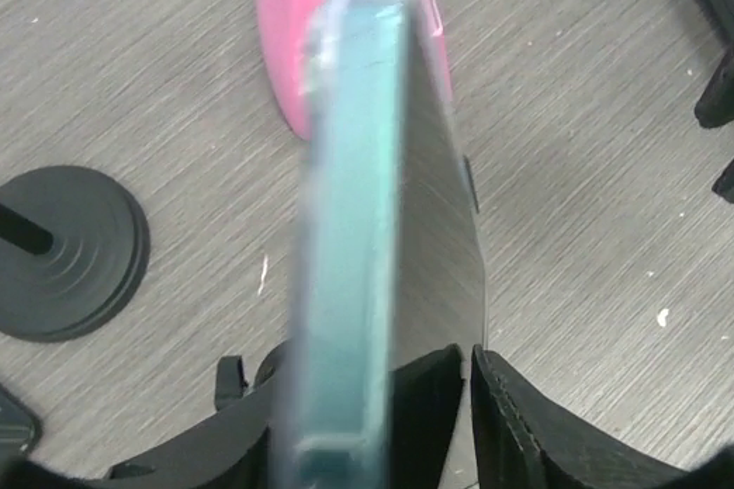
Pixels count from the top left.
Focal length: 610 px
What lateral offset do the fingertips have to make up to be aligned with the phone? Answer: 2 millimetres left.
